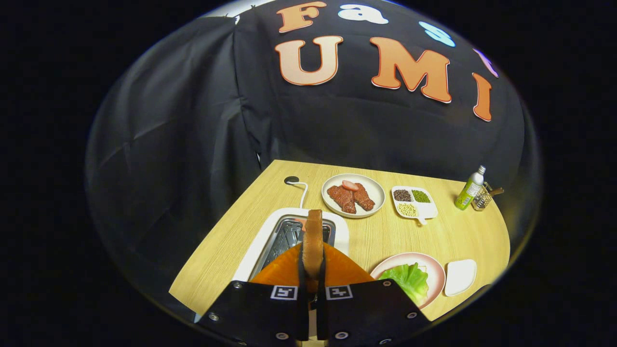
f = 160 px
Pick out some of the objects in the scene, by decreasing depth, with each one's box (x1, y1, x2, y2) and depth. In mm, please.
1. white round plate: [322, 174, 386, 218]; 503 mm
2. brown cooked meat: [353, 183, 375, 211]; 474 mm
3. brown cooked meat: [327, 186, 356, 214]; 459 mm
4. white divided dish: [391, 186, 438, 225]; 407 mm
5. brown cooked meat: [302, 210, 323, 280]; 102 mm

